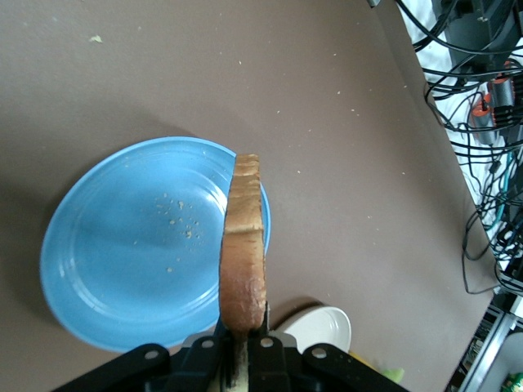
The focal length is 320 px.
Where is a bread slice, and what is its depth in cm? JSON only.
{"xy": [242, 260], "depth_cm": 12.2}
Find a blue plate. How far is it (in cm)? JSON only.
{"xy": [129, 261], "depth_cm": 27.1}
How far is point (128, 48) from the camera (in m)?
0.232
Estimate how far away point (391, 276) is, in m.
0.595
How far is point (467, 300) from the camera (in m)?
0.954
